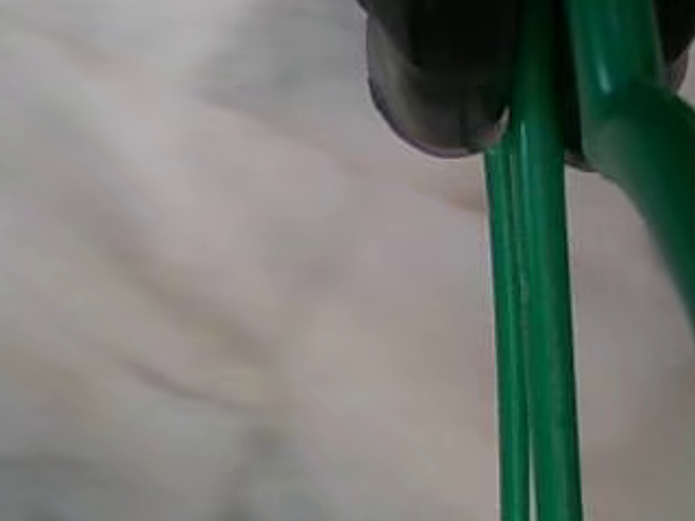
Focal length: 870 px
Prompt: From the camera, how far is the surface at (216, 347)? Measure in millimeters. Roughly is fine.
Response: 617 mm

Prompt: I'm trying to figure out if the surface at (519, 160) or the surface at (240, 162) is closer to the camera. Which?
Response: The surface at (519, 160)

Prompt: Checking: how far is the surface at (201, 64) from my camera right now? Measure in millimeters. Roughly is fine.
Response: 583 mm

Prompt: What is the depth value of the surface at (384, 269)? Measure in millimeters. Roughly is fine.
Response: 594 mm

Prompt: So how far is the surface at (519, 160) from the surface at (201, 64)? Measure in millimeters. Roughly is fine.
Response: 534 mm

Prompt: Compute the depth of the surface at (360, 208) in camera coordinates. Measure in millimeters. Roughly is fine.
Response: 590 mm

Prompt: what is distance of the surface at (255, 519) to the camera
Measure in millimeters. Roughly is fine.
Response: 641 mm

